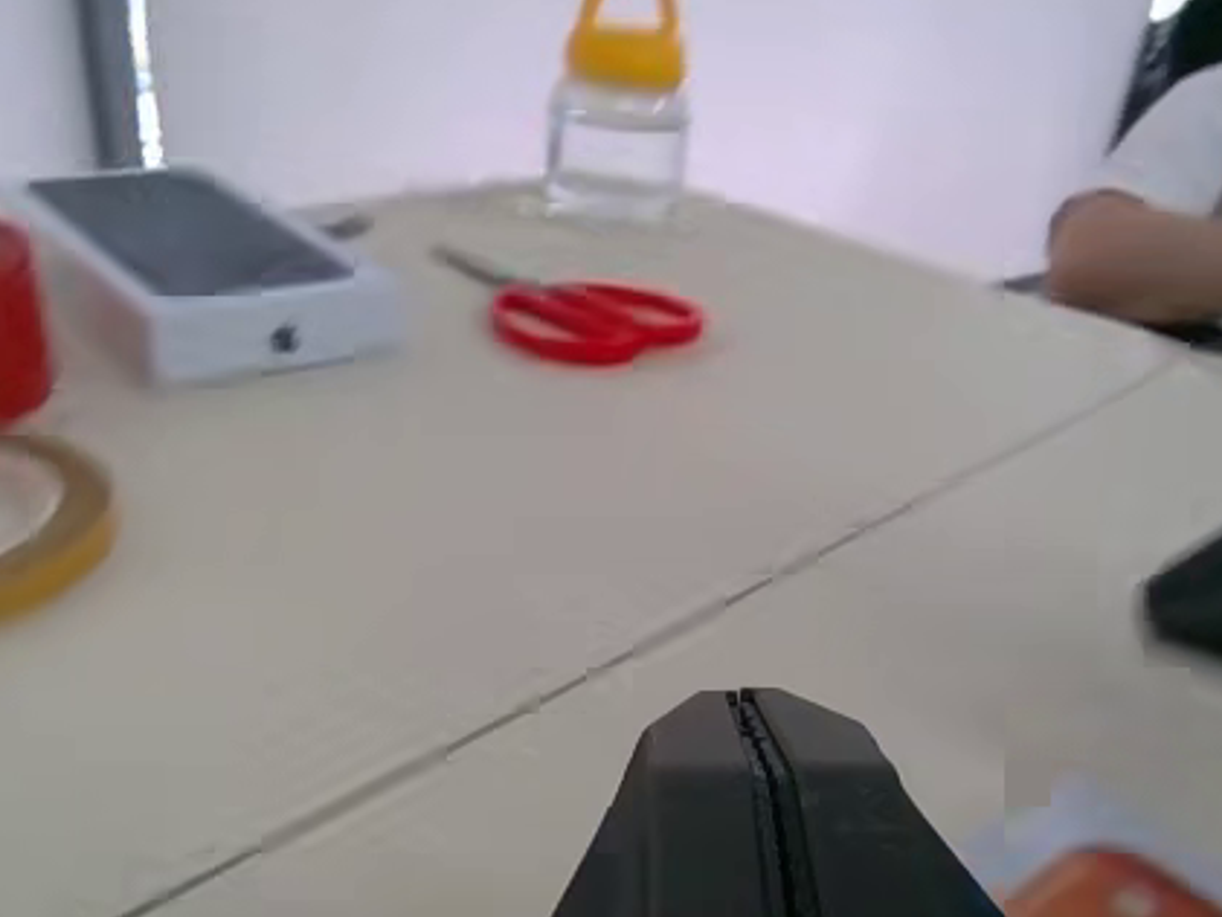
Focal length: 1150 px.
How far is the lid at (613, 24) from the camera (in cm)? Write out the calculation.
Real span: about 5.4 cm
Edges: (576, 24), (677, 24)
Span in the image = 677 - 576 = 101 px
Distance = focal length * real span / span in the image = 1150 * 5.4 / 101 = 61.5 cm
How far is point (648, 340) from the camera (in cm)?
45.3
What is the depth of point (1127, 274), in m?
0.90
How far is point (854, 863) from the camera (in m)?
0.07
